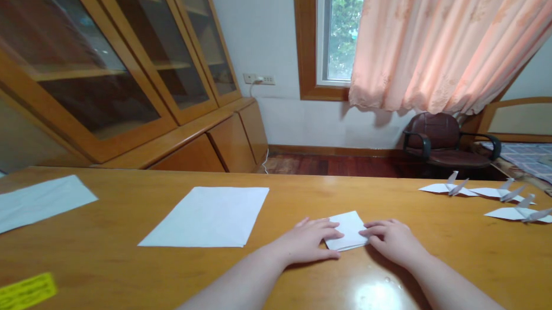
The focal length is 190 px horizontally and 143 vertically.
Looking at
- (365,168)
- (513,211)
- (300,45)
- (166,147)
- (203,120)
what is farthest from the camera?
(365,168)

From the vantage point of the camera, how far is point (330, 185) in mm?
546

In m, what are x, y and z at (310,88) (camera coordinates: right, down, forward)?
(0.309, -0.759, 1.625)

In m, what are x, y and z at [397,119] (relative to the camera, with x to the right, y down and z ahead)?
(1.164, -0.469, 1.588)

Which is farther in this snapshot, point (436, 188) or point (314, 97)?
point (314, 97)

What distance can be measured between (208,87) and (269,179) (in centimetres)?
109.1

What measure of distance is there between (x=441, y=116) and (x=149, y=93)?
2017 mm

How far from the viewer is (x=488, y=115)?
1183mm

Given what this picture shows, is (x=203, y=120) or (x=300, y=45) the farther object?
(x=300, y=45)

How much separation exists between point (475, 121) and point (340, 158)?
4.484 feet

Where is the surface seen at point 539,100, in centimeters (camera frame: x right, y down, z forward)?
(231.6, -68.3, 109.7)

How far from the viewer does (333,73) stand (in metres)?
6.17

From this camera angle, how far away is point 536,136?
4.134ft

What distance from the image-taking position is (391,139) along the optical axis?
69.42 inches

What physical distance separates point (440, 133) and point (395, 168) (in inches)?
24.19

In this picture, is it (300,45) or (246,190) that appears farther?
(300,45)

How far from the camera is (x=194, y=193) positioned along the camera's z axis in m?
0.61

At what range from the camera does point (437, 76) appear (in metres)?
1.19

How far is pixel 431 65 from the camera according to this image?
3.811ft

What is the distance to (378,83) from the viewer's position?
1373mm

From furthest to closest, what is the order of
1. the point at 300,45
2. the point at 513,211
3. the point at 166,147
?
the point at 300,45 > the point at 166,147 > the point at 513,211

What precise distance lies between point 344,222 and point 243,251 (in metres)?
0.23

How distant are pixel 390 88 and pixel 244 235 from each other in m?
1.62
